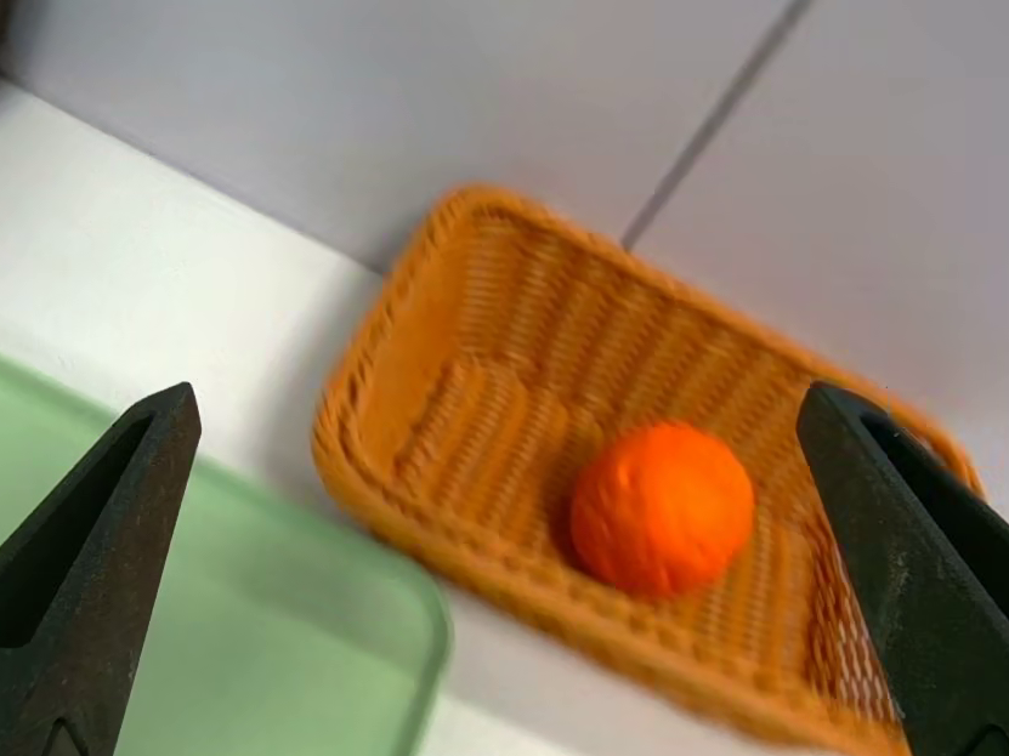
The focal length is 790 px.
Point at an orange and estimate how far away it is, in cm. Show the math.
Pixel: (661, 509)
Edge pixels: (577, 473), (745, 547)
Apparent size = √((745 − 577)² + (547 − 473)²) = 184 px
Real size ≈ 7.4 cm
Depth = focal length × real size ÷ apparent size = 790 × 7.4 ÷ 184 = 31.8 cm
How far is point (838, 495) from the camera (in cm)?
10.9
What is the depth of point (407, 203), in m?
0.407
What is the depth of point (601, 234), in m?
0.384
